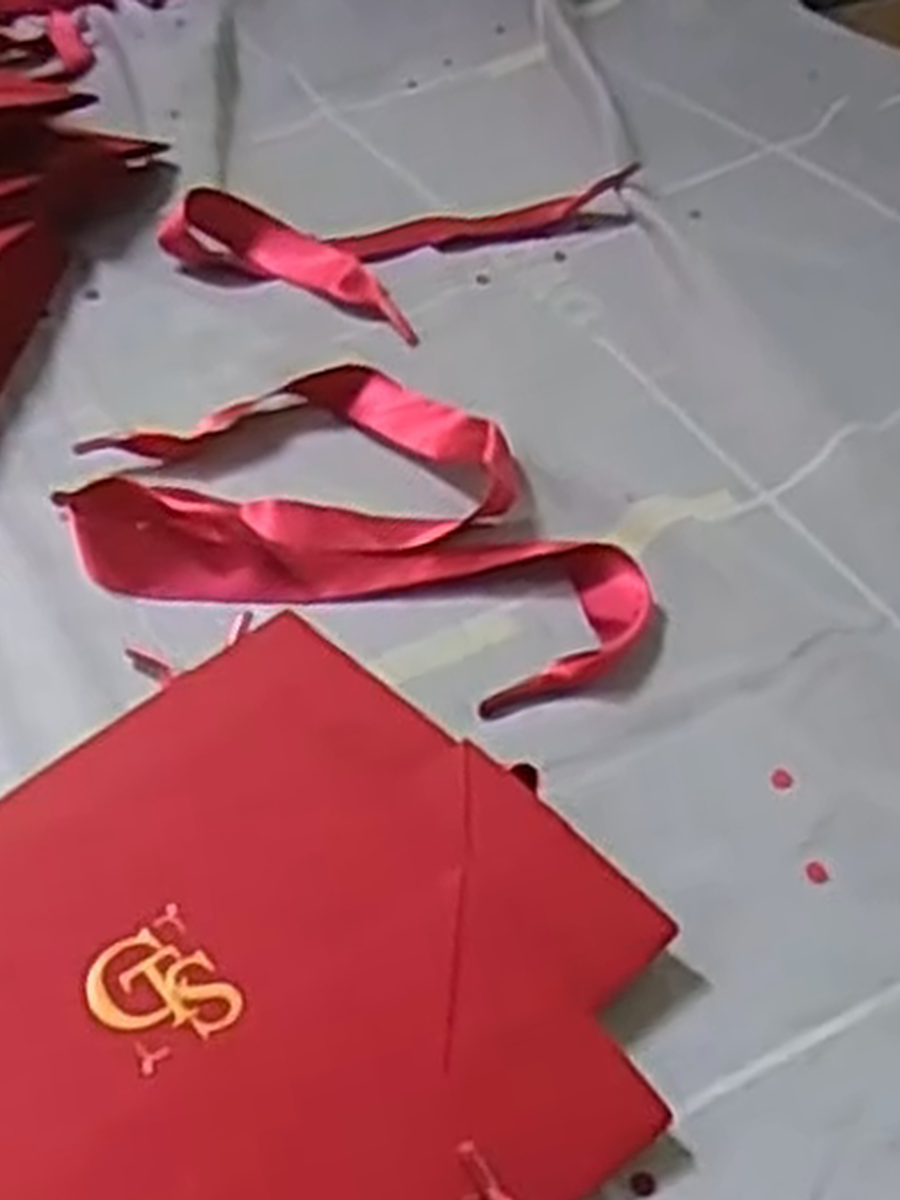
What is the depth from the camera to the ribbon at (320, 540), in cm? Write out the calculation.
Edge pixels: (84, 443), (648, 630)
Real size across the view: about 17.9 cm
Size in pixels = sqrt((648 - 84)^2 + (630 - 443)^2) = 594 px
Focal length: about 1570 px
Distance from the camera = focal length * real size / size in pixels = 1570 * 17.9 / 594 = 47.3 cm
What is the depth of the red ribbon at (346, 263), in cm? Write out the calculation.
Edge pixels: (163, 218), (615, 190)
Real size across the view: about 16.8 cm
Size in pixels = sqrt((615 - 163)^2 + (218 - 190)^2) = 453 px
Distance from the camera = focal length * real size / size in pixels = 1570 * 16.8 / 453 = 58.2 cm
